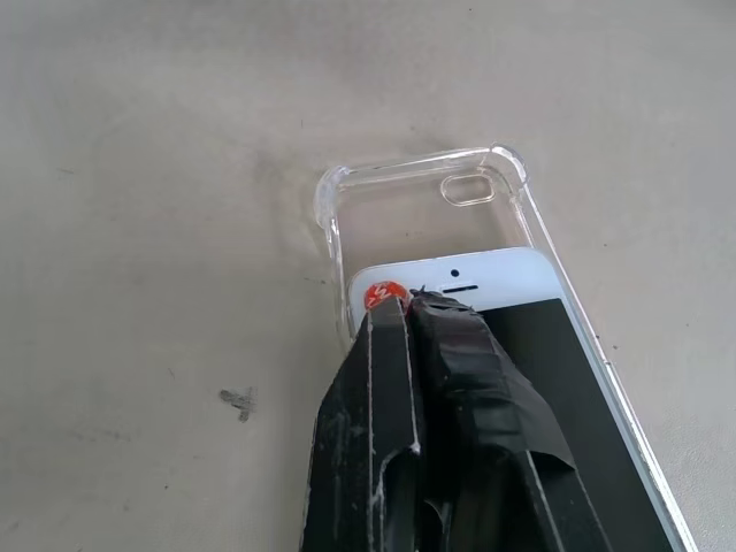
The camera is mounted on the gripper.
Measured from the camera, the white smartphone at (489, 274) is 0.115 metres away.
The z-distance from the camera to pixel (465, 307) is 0.089 metres.
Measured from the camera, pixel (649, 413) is 0.101 metres away.
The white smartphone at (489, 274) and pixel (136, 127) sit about 0.095 metres from each other.
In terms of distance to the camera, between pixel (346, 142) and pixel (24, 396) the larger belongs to pixel (346, 142).
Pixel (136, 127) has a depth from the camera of 0.110 metres.
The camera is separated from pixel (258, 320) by 0.099 metres.
